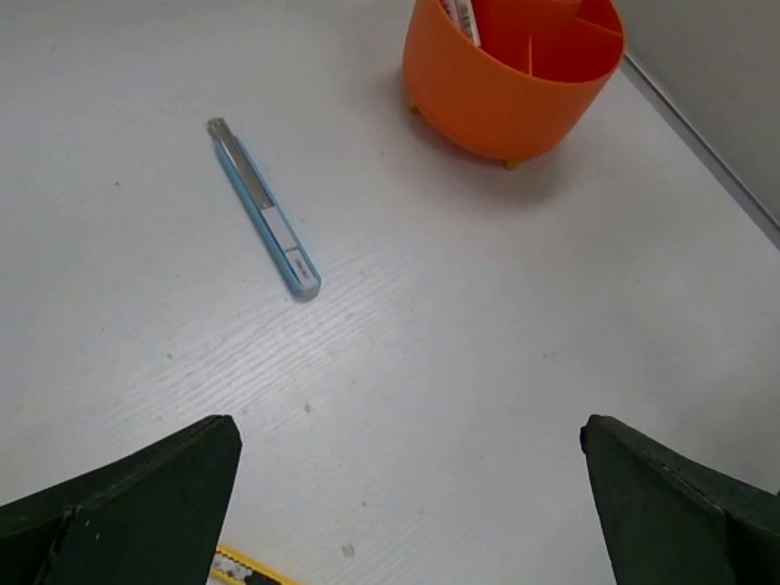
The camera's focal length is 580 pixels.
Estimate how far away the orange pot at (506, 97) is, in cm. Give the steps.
Actual size ~ 14.0 cm
Opposite edges: (406, 81), (606, 81)
Apparent size = 606 - 406 = 200 px
Depth = focal length * actual size / apparent size = 580 * 14.0 / 200 = 40.6 cm
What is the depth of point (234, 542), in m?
0.30
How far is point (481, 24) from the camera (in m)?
0.39
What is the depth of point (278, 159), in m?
0.40
